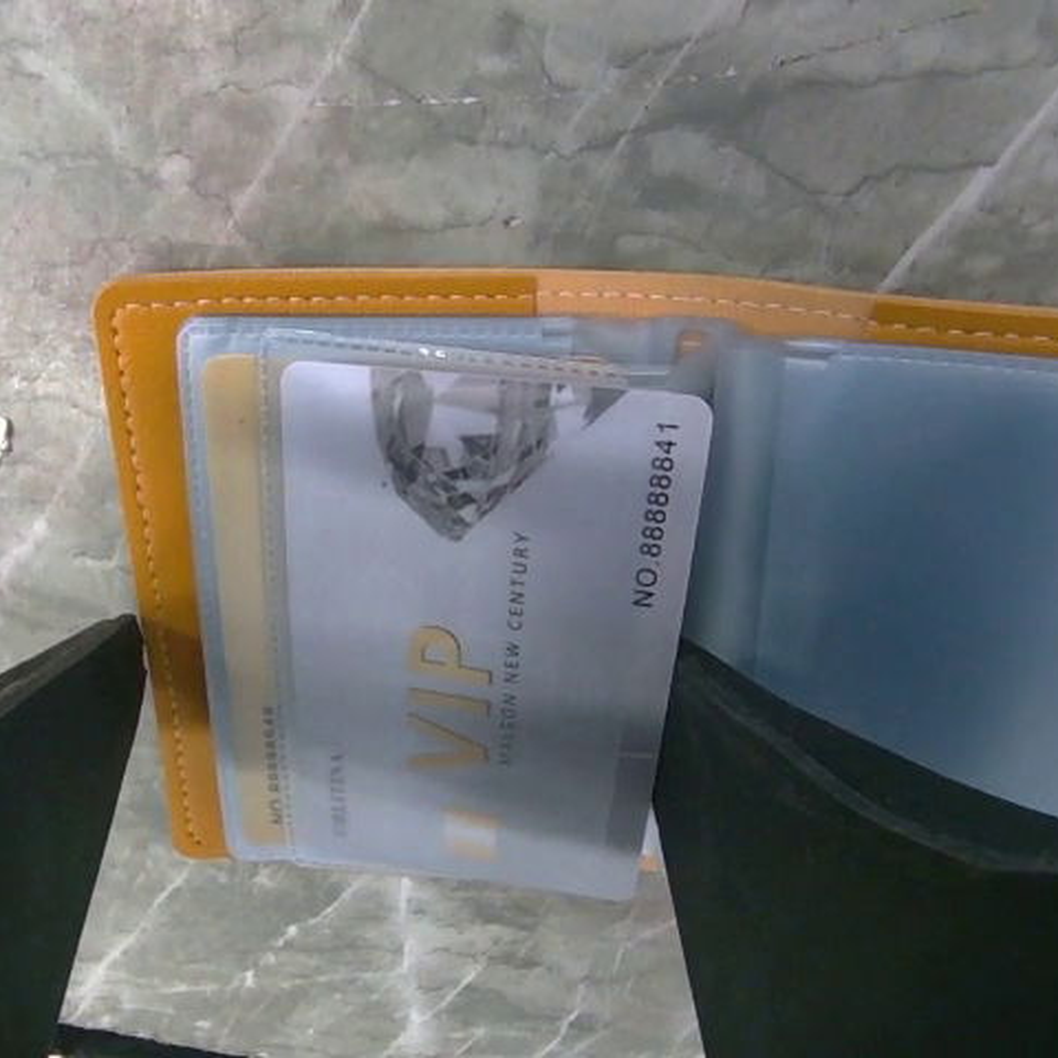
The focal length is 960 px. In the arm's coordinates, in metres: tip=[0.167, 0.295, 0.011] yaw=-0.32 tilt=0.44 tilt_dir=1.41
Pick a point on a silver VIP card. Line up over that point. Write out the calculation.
Silver VIP card: pixel (481, 618)
Spot straight below the gripper: (381, 644)
Offset right in the picture ≈ 0.015 m
Offset up in the picture ≈ 0.015 m
Picture right, in the arm's axes = (cos(yaw), sin(yaw)) = (cos(-0.32), sin(-0.32)) = (0.949, -0.315)
Picture up, in the arm's axes = (-sin(yaw), cos(yaw)) = (0.315, 0.949)
Move = offset right · picture right + offset up · picture up = 0.015 · (0.949, -0.315) + 0.015 · (0.315, 0.949) = (0.019, 0.010) m
New position = tip + move = (0.167, 0.295) + (0.019, 0.010) = (0.186, 0.305) m
Distance to move = √(0.019² + 0.010²) = 0.021 m
Lined up before moving (within 0.02 m)? 0.021 ≥ 0.02, so no
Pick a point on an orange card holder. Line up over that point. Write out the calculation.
Orange card holder: pixel (150, 508)
Spot straight below the gripper: (381, 644)
Offset right in the picture ≈ -0.032 m
Offset up in the picture ≈ 0.025 m
Picture right, in the arm's axes = (cos(yaw), sin(yaw)) = (cos(-0.32), sin(-0.32)) = (0.949, -0.315)
Picture up, in the arm's axes = (-sin(yaw), cos(yaw)) = (0.315, 0.949)
Move = offset right · picture right + offset up · picture up = -0.032 · (0.949, -0.315) + 0.025 · (0.315, 0.949) = (-0.022, 0.034) m
New position = tip + move = (0.167, 0.295) + (-0.022, 0.034) = (0.145, 0.329) m
Distance to move = √((-0.022)² + 0.034²) = 0.040 m
Lined up before moving (within 0.02 m)? 0.040 ≥ 0.02, so no
